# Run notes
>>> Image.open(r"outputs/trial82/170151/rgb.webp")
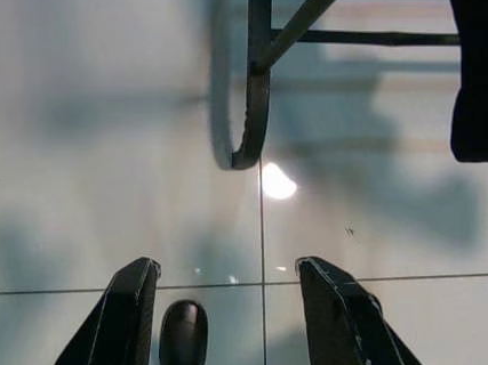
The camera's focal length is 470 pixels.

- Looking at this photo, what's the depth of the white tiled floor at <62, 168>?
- I'd say 0.638 meters.
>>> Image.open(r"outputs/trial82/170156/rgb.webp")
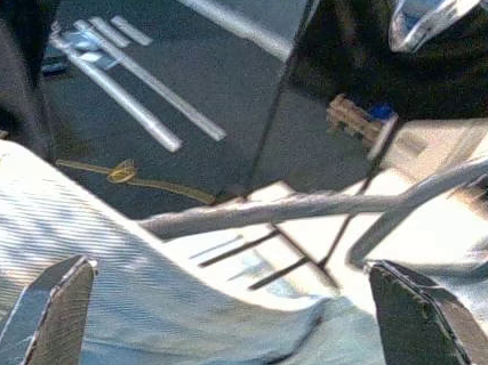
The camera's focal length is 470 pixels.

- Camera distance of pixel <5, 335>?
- I'd say 0.073 meters.
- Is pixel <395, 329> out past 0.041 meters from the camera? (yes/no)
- Yes
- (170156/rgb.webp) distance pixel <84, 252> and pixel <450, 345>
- Close to 0.079 meters.
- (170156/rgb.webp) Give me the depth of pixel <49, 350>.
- Pixel <49, 350> sits about 0.076 meters away.
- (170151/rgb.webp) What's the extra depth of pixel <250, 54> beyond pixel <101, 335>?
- By about 0.461 meters.
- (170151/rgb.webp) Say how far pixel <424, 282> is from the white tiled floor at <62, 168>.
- About 0.555 meters apart.
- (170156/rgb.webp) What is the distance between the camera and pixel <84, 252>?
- Pixel <84, 252> sits about 0.108 meters away.
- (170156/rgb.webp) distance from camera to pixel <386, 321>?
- 0.105 meters, roughly.
